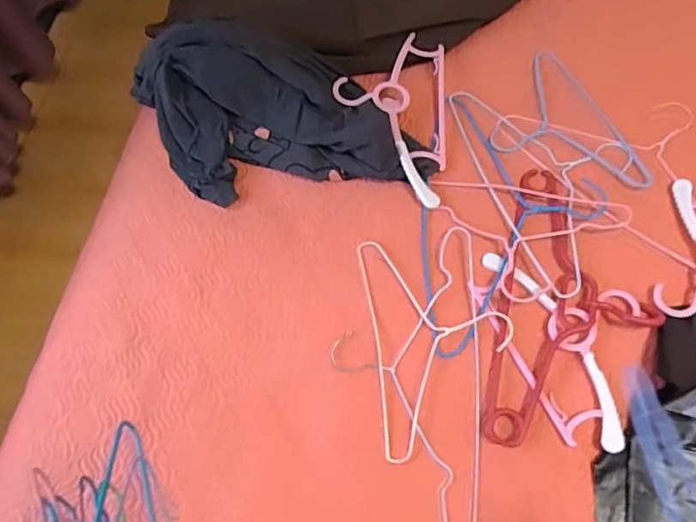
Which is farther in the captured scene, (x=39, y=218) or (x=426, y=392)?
(x=39, y=218)

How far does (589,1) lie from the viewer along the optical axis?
0.920m

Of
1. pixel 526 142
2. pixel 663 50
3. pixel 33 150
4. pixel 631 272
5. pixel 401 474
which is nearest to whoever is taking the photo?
pixel 401 474

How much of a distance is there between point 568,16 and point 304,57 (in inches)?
18.12

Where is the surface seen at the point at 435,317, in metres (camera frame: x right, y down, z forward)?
(0.116, 0.075, 0.709)

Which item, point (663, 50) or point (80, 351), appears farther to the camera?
point (663, 50)

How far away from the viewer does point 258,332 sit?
739 mm

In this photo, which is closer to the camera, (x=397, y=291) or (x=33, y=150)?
(x=397, y=291)

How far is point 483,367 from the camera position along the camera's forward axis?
67.9cm

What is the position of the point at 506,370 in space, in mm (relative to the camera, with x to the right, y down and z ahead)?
(198, 136, 671)

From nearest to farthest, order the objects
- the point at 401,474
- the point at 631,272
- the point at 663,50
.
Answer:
the point at 401,474 → the point at 631,272 → the point at 663,50

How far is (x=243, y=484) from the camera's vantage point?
26.41 inches

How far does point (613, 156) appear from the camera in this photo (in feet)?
2.564

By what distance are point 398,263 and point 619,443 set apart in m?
0.345

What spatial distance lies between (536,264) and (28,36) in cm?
139.0

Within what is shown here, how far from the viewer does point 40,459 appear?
0.693 metres

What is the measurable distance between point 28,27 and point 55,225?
533mm

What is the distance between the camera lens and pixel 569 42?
2.976 feet

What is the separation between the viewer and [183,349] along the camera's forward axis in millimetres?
735

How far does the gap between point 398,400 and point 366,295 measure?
145 millimetres

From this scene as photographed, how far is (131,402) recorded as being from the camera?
710mm

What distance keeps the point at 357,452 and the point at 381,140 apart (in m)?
0.430

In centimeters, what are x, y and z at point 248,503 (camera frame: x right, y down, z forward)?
(-12.2, 29.7, 66.1)
